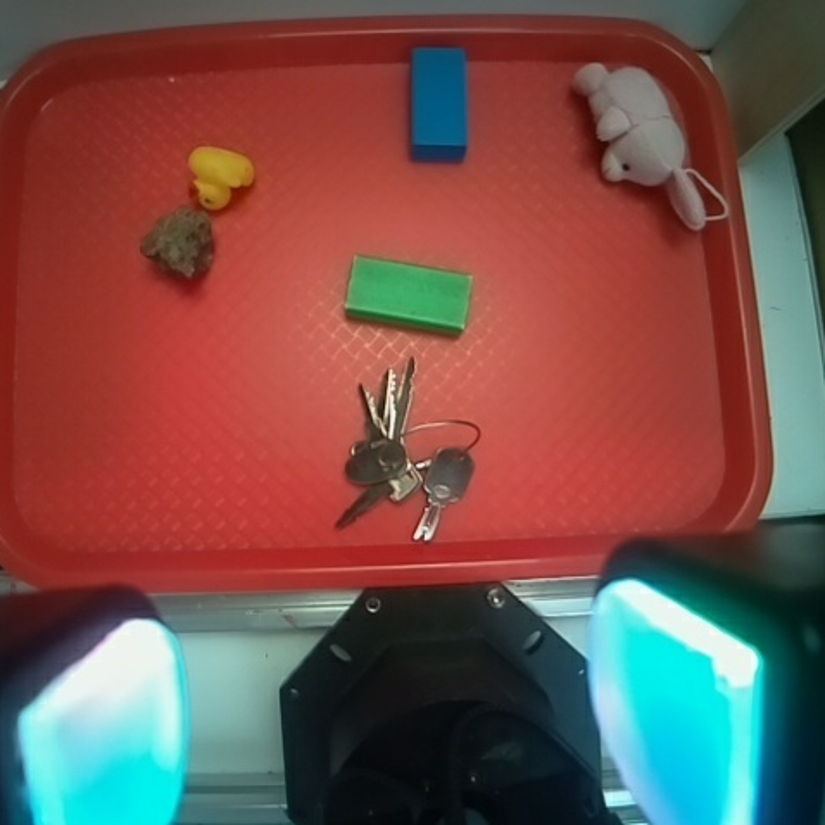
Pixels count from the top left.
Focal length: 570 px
Prompt: Can you estimate how far the tray at (42, 520) is from the blue block at (437, 102)? Measure in centimetres. Round it. Tell me briefly.
Response: Somewhere around 30cm.

Prompt: How wide does the hand have to open to take the blue block? Measure in centimetres. Round it. Tell me briefly.
Response: Just about 3cm.

